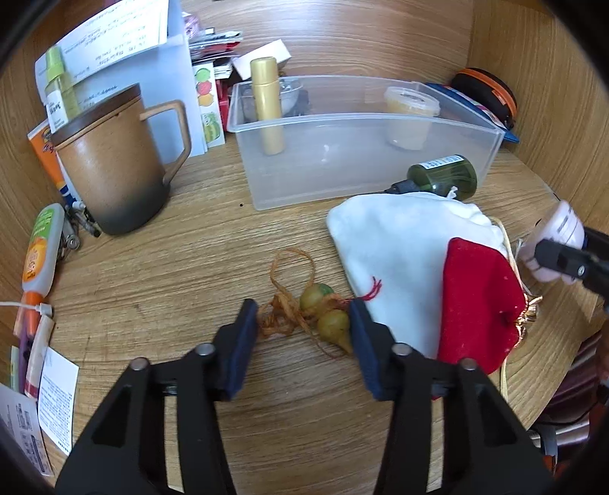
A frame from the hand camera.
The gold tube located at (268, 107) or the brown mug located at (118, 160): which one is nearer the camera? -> the brown mug
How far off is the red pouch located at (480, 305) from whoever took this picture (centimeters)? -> approximately 9.1 centimeters
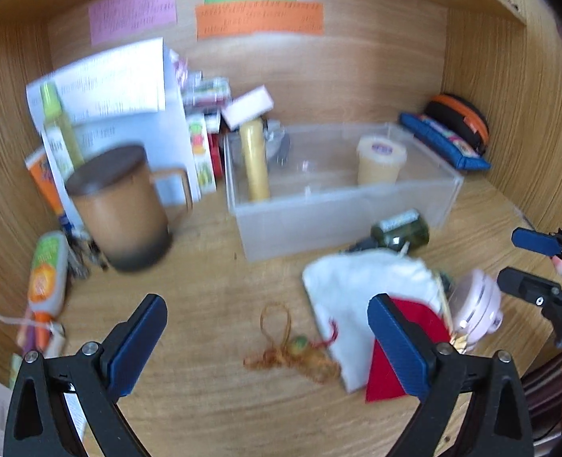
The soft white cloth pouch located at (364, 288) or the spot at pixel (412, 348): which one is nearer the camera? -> the spot at pixel (412, 348)
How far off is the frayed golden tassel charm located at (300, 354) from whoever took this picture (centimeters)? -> approximately 16.2 centimeters
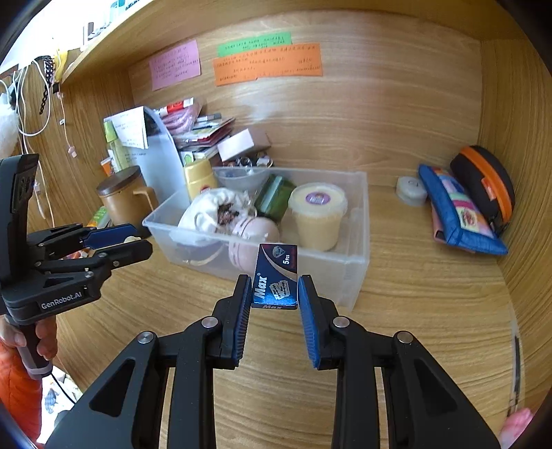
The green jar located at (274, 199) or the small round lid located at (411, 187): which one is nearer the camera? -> the green jar
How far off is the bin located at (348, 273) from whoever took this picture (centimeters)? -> approximately 16.3 centimeters
